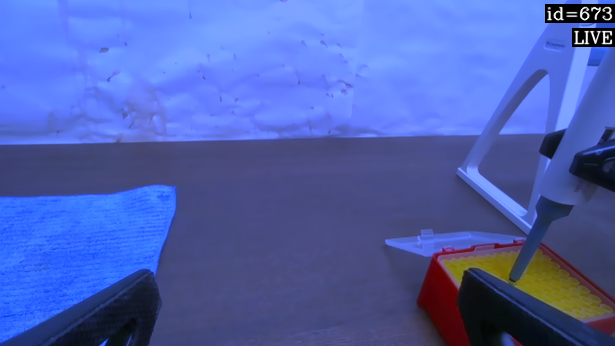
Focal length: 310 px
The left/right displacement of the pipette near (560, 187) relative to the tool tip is 17.1 centimeters to the right.
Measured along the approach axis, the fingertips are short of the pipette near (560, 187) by 12.7 centimeters.
